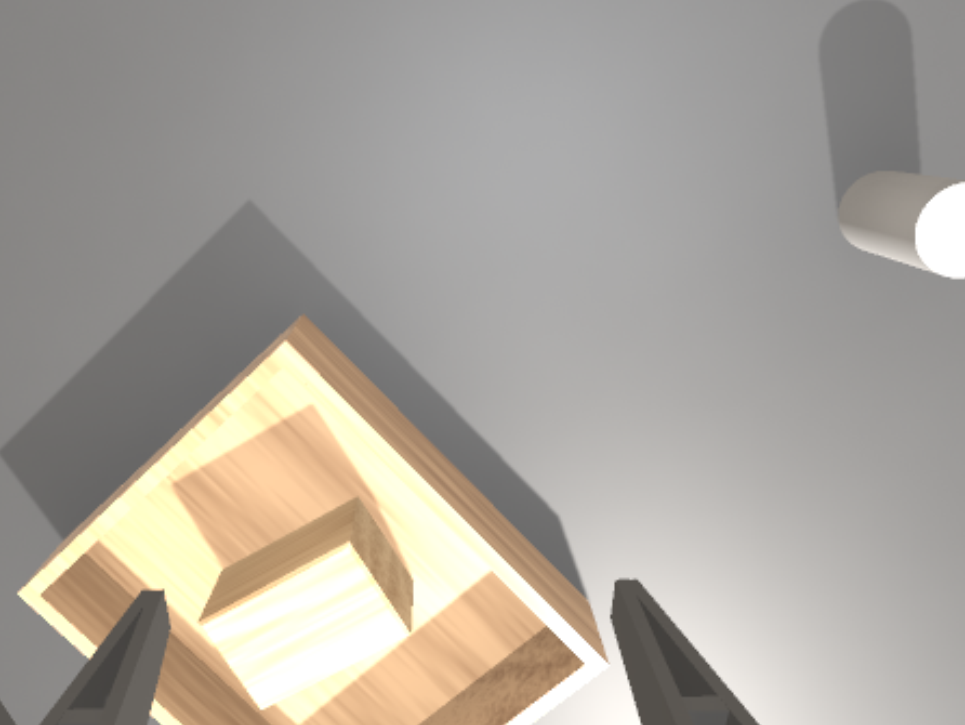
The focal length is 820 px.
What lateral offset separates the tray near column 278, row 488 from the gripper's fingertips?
left: 30 millimeters

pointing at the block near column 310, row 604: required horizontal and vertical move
left: 19 millimeters / down: 65 millimeters

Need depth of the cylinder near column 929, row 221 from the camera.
177 millimeters

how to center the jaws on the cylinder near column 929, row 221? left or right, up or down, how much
right: 117 millimeters / up: 36 millimeters

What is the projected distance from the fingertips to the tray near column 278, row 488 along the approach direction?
94 millimeters

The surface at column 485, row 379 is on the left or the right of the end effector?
right

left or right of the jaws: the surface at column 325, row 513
left

